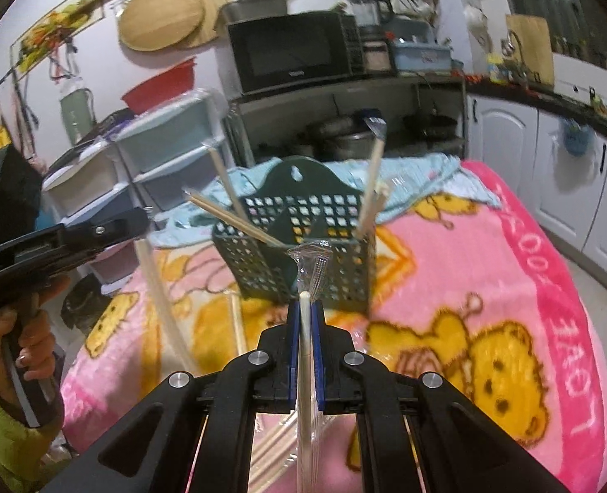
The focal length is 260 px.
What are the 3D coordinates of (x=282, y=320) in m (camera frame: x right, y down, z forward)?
(-0.026, 0.089, 0.298)

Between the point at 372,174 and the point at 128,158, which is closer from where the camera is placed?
the point at 372,174

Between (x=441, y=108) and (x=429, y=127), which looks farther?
(x=441, y=108)

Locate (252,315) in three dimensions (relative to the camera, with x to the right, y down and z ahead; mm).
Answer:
(-66, 88, 313)

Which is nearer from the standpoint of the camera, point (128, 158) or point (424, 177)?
point (424, 177)

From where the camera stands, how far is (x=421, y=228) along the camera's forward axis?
375 millimetres

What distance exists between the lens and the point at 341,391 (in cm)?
6.9

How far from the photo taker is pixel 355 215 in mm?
282

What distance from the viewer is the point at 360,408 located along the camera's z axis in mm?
64

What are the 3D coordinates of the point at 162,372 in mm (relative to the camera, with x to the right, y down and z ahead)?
(-181, 162, 260)

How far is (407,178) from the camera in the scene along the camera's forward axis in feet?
1.536

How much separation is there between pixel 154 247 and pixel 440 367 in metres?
0.575

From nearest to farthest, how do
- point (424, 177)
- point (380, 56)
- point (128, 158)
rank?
point (424, 177), point (128, 158), point (380, 56)

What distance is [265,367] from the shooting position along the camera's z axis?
74mm

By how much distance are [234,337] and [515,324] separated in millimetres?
338

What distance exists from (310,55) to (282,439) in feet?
3.029

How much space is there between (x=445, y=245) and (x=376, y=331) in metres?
0.174

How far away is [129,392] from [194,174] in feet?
2.280

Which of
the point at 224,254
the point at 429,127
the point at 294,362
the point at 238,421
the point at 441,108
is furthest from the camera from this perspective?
the point at 441,108

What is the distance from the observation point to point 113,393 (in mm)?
234

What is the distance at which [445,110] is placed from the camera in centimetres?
114.7

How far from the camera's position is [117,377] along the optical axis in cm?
25.6

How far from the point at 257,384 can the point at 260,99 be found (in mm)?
799
